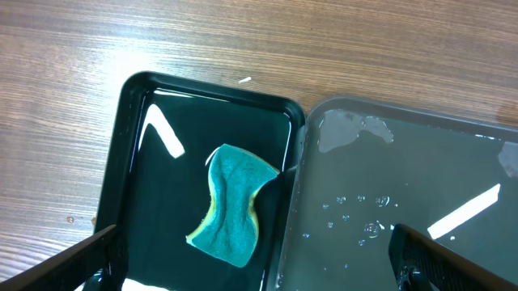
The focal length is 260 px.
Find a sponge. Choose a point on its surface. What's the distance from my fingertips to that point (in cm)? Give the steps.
Where the fingertips would meet: at (257, 239), depth ≈ 9.5 cm
Sponge: at (225, 235), depth ≈ 26.9 cm
Ahead = object depth − fingertip depth = 26.9 − 9.5 = 17.4 cm
Right of the fingertips ≈ -3.4 cm
Down from the fingertips ≈ 5.8 cm
Total distance = √(ahead² + right² + down²) = √(17.4² + (-3.4)² + 5.8²) = 18.7 cm
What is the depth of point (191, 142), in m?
0.298
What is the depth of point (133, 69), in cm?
30.0
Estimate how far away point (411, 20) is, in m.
0.309
